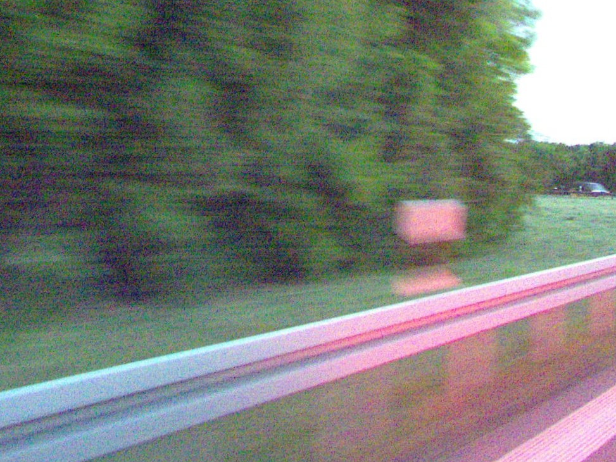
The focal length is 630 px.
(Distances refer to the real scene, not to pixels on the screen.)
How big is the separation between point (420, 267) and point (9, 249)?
335 inches

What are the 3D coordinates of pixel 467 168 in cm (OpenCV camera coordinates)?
(372, -145, 1539)

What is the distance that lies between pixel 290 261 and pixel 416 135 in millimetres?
4187

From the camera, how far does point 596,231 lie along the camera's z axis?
994 inches

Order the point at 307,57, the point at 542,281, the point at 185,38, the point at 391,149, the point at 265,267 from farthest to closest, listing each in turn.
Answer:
1. the point at 391,149
2. the point at 542,281
3. the point at 265,267
4. the point at 307,57
5. the point at 185,38

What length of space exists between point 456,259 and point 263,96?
24.3ft

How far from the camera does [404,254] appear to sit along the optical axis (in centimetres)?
1301

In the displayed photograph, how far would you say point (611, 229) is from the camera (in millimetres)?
25235

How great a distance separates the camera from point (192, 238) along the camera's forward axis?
8.03 meters

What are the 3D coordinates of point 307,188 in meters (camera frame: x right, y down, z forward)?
(-0.03, -0.70, 10.98)

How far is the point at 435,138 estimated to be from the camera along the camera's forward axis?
15138 millimetres

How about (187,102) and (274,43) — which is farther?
(274,43)

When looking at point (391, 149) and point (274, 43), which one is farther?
point (391, 149)

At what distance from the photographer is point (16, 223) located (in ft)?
24.6

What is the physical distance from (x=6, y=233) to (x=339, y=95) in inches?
289

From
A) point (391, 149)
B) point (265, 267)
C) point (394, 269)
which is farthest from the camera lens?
point (391, 149)

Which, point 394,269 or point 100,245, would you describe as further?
point 394,269

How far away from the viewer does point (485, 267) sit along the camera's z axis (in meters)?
12.8

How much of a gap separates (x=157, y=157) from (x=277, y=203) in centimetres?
221

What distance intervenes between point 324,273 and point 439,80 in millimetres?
5147

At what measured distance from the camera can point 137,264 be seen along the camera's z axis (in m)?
8.29

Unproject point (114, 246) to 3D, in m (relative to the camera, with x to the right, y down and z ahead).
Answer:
(-2.39, 0.19, 7.59)

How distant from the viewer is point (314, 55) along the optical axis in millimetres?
9591
